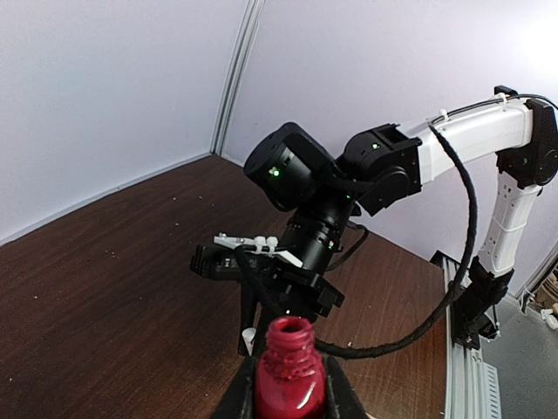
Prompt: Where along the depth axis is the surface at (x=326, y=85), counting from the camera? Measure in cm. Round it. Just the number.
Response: 69

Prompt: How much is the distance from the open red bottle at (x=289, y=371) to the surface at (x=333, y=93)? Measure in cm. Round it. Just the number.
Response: 72

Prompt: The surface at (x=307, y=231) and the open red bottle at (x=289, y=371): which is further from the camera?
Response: surface at (x=307, y=231)

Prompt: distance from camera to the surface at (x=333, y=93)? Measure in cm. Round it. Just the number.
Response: 69

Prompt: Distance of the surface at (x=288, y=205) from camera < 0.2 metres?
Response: No.

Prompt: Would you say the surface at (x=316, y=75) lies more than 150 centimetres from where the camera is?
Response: No.

